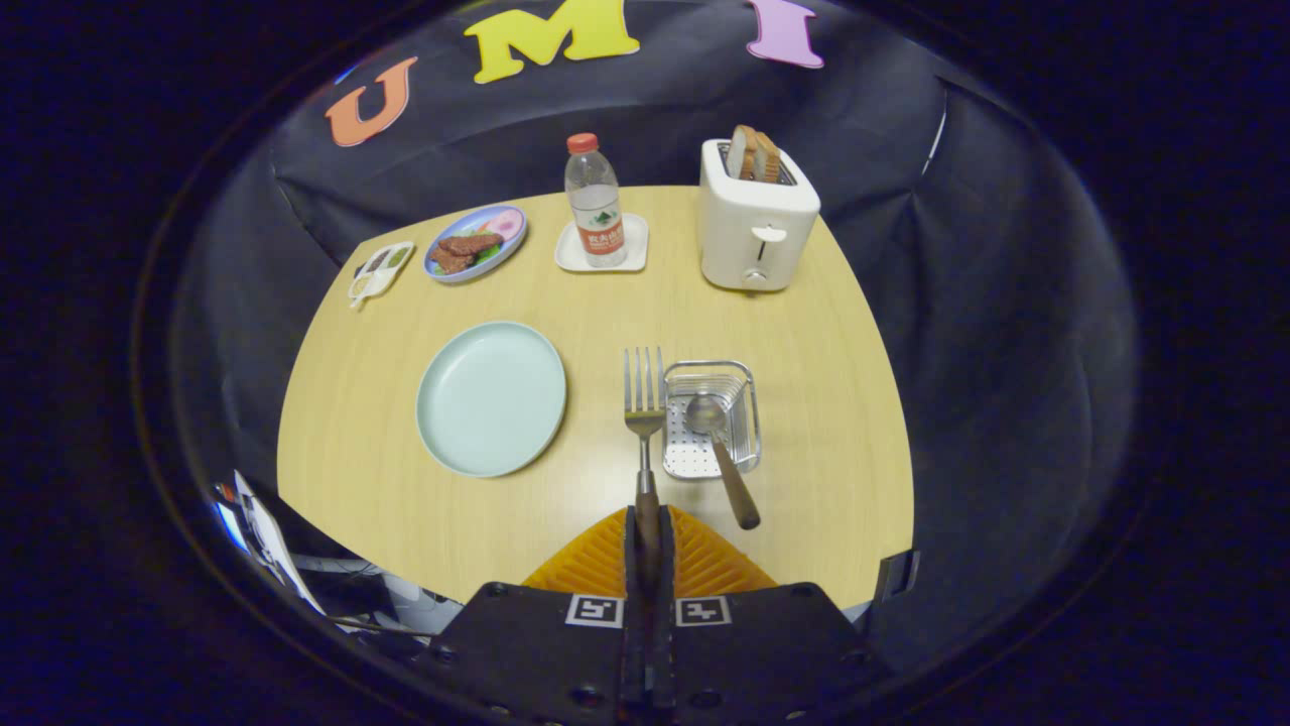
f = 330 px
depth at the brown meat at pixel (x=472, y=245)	17 inches
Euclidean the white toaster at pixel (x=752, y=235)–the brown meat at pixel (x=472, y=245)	17 inches
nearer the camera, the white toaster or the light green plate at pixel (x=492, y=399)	the white toaster
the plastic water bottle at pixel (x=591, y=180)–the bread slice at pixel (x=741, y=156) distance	7 inches
